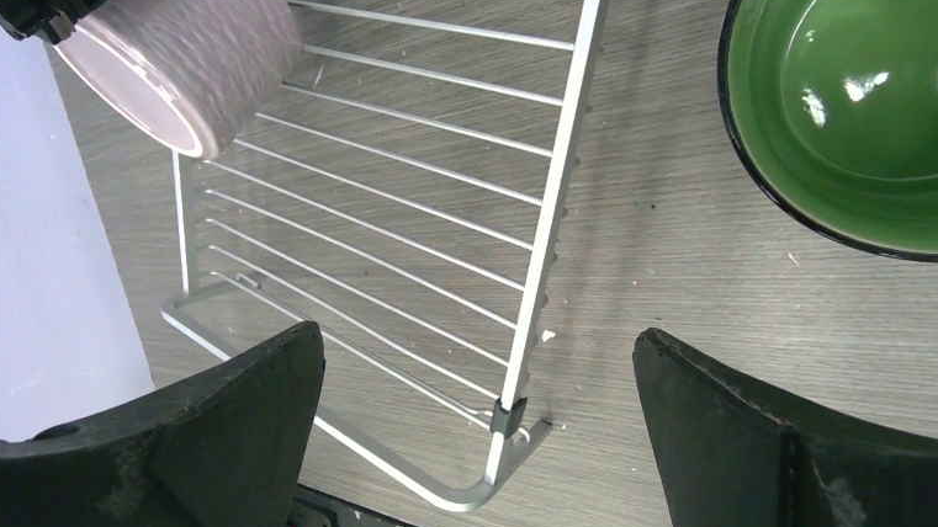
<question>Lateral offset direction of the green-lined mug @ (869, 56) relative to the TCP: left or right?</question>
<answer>Right</answer>
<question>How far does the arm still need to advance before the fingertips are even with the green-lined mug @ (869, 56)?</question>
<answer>About 117 mm</answer>
